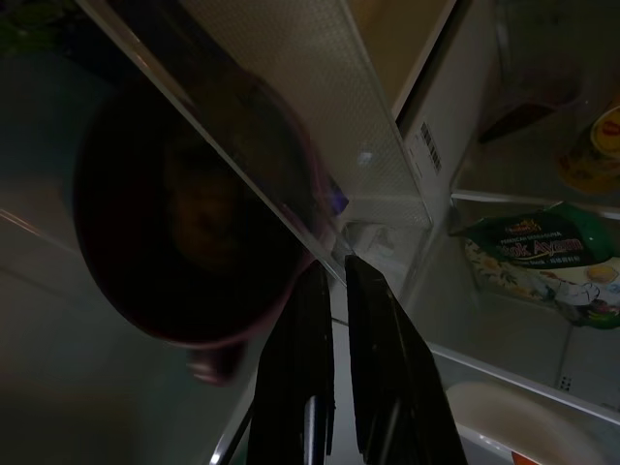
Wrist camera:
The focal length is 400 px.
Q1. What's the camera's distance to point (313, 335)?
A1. The camera is 0.08 m from point (313, 335).

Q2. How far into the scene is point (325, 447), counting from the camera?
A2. Somewhere near 0.07 m.

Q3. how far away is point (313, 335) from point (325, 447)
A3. I'd say 0.02 m.

